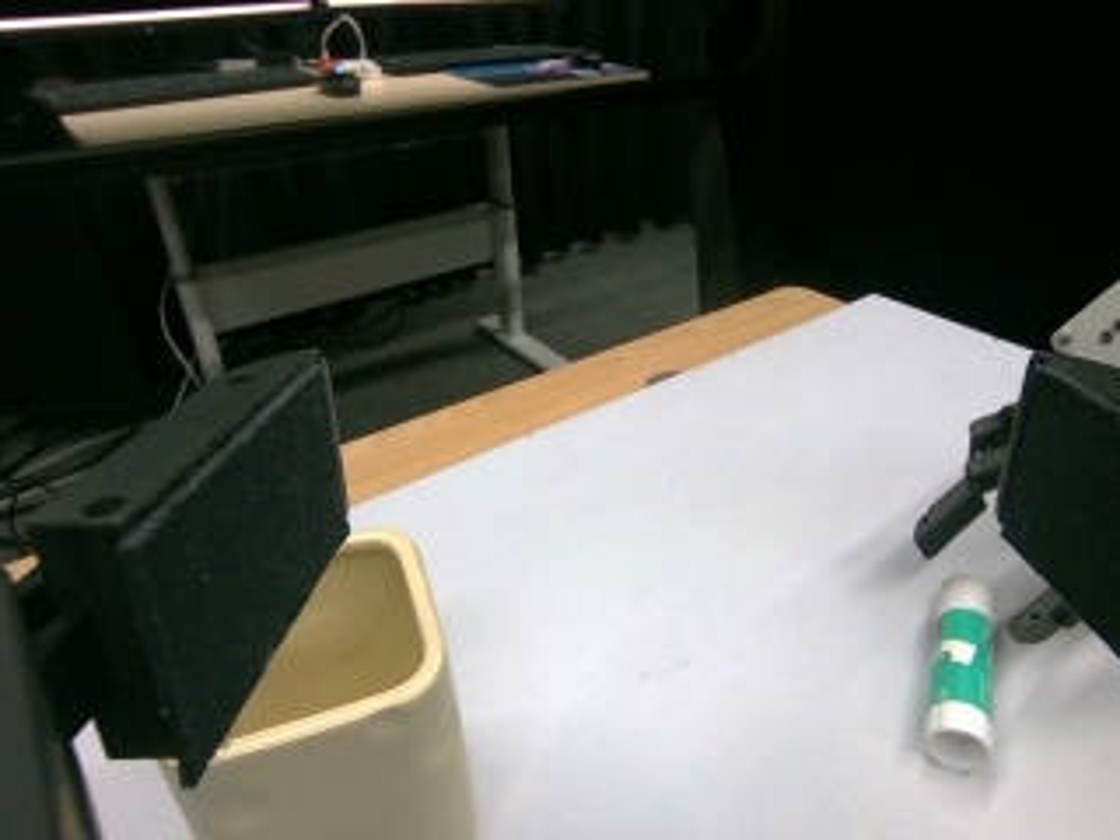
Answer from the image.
estimated width of the glue stick at (960,673): 2.4 cm
depth reading for the glue stick at (960,673): 31.8 cm
the bench at (684,526) z distance from camera: 43.8 cm
depth at the cup at (341,719): 20.4 cm
